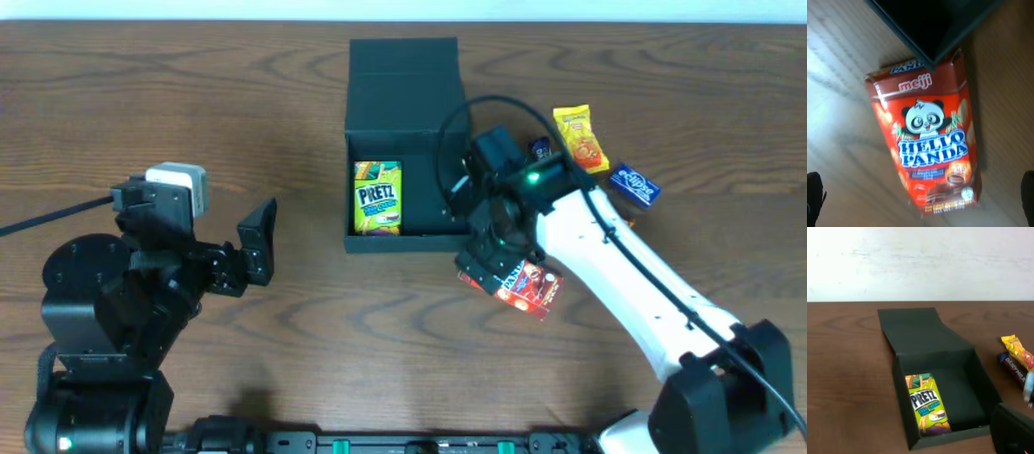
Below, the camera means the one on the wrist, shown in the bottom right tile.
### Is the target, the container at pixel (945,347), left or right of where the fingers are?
Right

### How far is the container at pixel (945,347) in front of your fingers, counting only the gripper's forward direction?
Approximately 373mm

